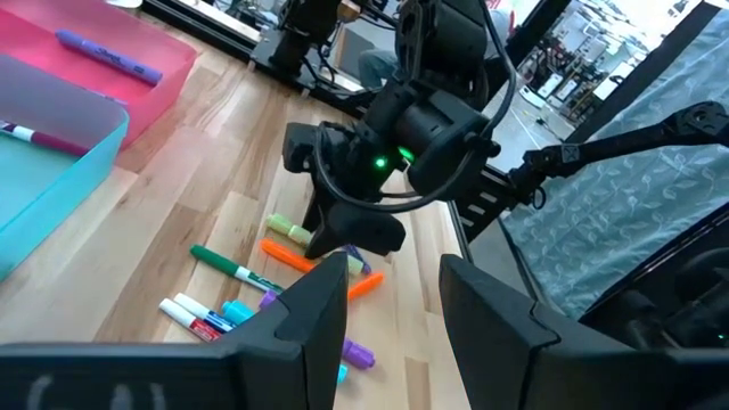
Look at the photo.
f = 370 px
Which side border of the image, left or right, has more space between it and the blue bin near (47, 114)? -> right
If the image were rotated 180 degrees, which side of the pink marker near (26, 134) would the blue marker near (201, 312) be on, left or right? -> left
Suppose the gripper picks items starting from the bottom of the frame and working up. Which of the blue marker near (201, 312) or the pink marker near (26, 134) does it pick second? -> the pink marker
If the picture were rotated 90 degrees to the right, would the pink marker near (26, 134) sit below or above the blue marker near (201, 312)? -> above
